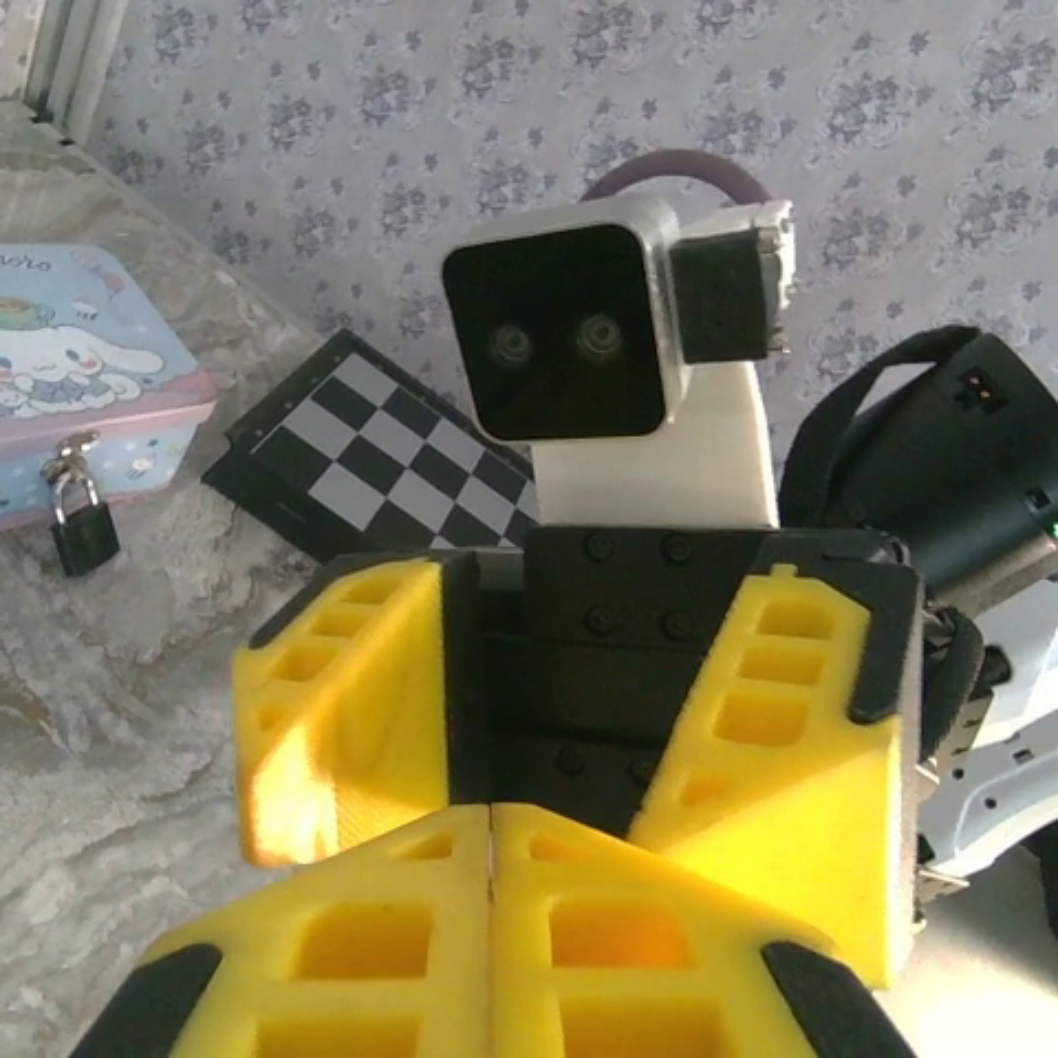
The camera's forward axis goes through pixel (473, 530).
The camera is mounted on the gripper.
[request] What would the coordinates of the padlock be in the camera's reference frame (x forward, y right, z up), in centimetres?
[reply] 43.4, -19.7, 0.2
